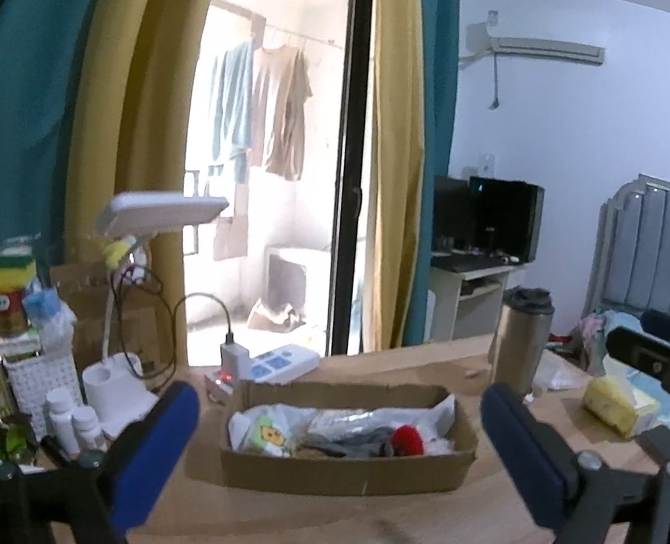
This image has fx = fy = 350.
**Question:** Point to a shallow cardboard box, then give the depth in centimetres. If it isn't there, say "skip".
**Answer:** column 345, row 471, 29.1 cm

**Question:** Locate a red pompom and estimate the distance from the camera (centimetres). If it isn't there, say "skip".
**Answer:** column 407, row 440, 31.1 cm

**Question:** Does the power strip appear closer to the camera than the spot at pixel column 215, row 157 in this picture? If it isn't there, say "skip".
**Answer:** Yes.

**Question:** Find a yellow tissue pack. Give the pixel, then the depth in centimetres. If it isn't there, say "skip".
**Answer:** column 611, row 405, 37.5 cm

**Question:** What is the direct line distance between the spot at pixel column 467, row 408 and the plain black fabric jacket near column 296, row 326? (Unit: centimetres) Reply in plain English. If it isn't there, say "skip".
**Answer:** skip

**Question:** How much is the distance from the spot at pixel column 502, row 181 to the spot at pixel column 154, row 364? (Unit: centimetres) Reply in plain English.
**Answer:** A string stretched from the spot at pixel column 502, row 181 to the spot at pixel column 154, row 364 would measure 194.4 cm.

